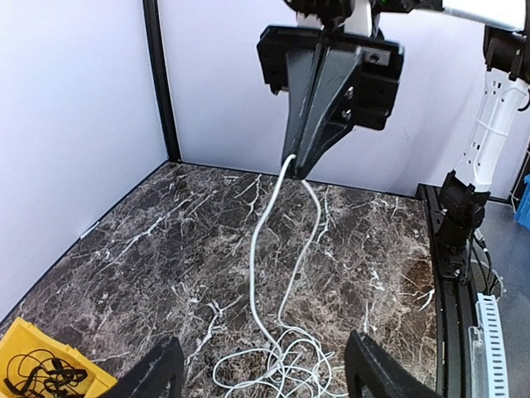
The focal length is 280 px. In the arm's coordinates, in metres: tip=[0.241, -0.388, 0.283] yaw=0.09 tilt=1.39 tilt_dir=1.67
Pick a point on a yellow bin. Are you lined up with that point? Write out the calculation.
Yellow bin: at (28, 335)
Spot straight below the gripper: below the picture
Gap right in the picture ≈ -0.347 m
Gap up in the picture ≈ 0.078 m
Picture right, in the arm's axes = (cos(yaw), sin(yaw)) = (cos(0.09), sin(0.09)) = (0.996, 0.090)
Picture up, in the arm's axes = (-sin(yaw), cos(yaw)) = (-0.090, 0.996)
Move = gap right × picture right + gap up × picture up = -0.347 × (0.996, 0.090) + 0.078 × (-0.090, 0.996) = (-0.353, 0.046) m
New position = tip + move = (0.241, -0.388) + (-0.353, 0.046) = (-0.112, -0.342) m
Distance to move = √((-0.353)² + 0.046²) = 0.356 m
Lined up (within 0.02 m)? 0.356 ≥ 0.02, so no
